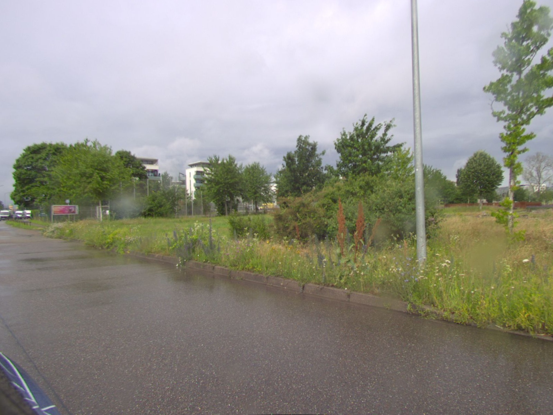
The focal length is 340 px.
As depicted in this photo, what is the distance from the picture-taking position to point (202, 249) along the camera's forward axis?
32.2 ft

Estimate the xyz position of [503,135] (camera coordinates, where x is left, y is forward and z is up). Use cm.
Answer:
(-482, 710, 148)

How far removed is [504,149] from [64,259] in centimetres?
1285

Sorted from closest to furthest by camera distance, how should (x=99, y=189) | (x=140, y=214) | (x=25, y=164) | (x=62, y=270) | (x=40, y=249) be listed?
(x=62, y=270)
(x=40, y=249)
(x=99, y=189)
(x=140, y=214)
(x=25, y=164)

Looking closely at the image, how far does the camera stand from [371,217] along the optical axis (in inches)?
347

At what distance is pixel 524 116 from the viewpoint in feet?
23.3

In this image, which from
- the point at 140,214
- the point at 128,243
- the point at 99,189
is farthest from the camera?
the point at 140,214

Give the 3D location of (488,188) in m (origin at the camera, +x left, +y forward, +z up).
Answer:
(-26.32, 41.43, 2.22)

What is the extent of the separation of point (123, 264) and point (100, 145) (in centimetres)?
3390

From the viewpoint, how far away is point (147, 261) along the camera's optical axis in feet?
37.4

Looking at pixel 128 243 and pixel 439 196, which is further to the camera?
pixel 128 243

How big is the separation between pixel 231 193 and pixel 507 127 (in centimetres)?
4342

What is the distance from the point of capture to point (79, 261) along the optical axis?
432 inches

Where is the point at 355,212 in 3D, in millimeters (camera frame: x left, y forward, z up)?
(-2114, 9088, -134)

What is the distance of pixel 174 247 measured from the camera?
35.0ft

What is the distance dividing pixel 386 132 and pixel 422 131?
30.2ft

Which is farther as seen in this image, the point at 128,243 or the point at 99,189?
the point at 99,189

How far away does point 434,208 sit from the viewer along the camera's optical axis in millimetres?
8281

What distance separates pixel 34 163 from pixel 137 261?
62.5 meters

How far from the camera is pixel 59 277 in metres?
8.36

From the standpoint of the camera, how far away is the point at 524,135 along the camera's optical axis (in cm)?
692

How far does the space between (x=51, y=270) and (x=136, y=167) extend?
76.2 m

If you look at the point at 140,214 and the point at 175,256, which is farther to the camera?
the point at 140,214
